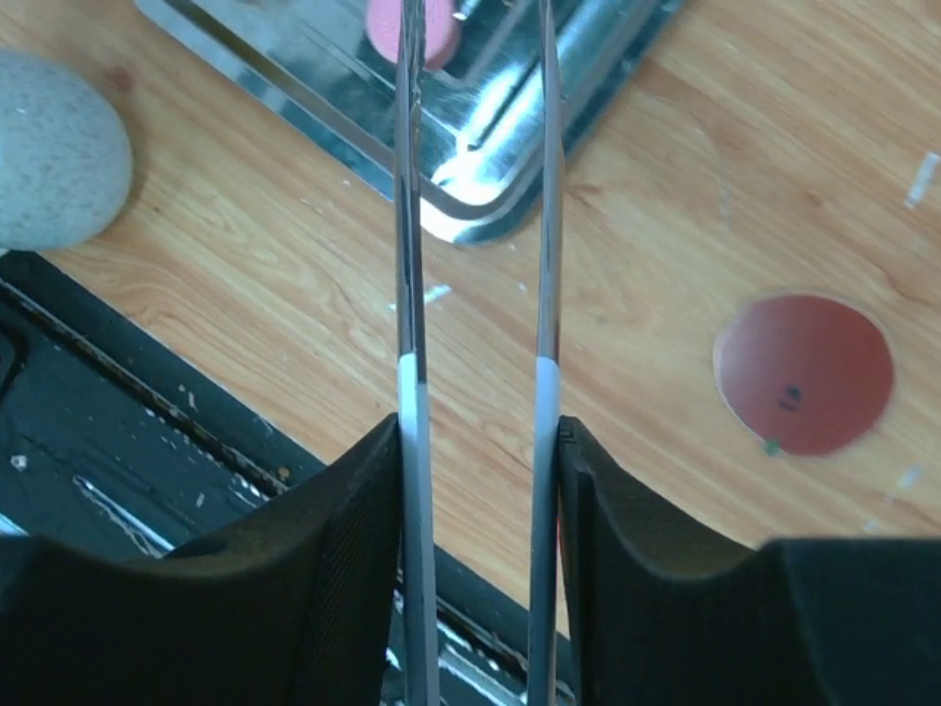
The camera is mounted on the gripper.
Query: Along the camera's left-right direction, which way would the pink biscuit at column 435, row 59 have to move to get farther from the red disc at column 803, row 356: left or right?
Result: Left
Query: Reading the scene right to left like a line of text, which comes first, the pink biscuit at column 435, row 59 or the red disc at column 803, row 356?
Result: The red disc
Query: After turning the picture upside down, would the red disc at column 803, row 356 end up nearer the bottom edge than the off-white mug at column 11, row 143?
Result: No
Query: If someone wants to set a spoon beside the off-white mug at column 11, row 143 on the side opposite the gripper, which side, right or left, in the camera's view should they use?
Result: Left
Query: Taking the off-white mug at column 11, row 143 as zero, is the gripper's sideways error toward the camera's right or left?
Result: Right
